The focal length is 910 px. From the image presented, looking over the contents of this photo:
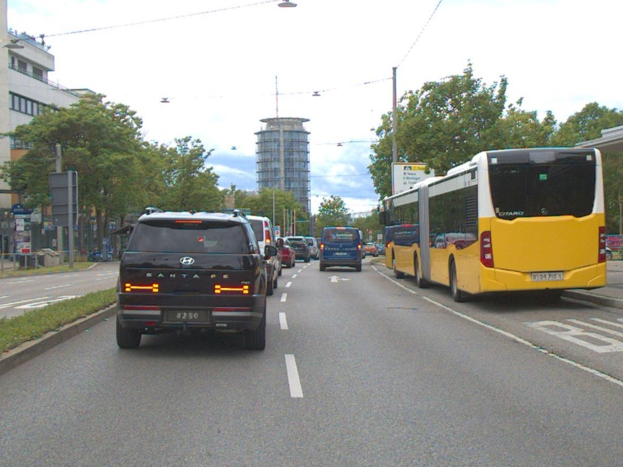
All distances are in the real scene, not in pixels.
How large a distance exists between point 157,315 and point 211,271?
30.9 inches

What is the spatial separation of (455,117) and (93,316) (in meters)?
25.0

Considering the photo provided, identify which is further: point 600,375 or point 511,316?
point 511,316

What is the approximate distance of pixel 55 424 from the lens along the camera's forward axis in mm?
7325

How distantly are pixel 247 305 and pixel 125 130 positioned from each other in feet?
208

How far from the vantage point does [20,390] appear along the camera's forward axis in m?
8.84

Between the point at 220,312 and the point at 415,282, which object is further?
the point at 415,282

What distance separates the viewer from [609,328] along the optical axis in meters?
14.0

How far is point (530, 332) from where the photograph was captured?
1407cm

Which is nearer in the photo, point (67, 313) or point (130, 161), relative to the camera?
point (67, 313)

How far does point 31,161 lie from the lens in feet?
234

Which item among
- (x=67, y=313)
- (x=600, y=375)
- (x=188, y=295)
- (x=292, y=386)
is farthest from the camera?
(x=67, y=313)

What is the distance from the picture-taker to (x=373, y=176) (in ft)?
187

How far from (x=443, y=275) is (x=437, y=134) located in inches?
527

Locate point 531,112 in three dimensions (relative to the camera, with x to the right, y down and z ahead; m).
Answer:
(12.07, -6.34, 49.33)

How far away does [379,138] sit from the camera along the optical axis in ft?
185

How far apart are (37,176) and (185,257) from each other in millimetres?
61048

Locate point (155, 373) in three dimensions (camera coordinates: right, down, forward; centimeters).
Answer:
(-170, 146, 1004)

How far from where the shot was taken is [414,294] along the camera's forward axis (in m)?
22.9

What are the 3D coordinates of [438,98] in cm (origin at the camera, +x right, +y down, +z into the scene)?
(503, -511, 3592)

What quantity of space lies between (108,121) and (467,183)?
56256 millimetres

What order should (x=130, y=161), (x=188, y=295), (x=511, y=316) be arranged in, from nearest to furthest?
1. (x=188, y=295)
2. (x=511, y=316)
3. (x=130, y=161)

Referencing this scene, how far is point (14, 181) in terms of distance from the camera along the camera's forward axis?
72.2 metres
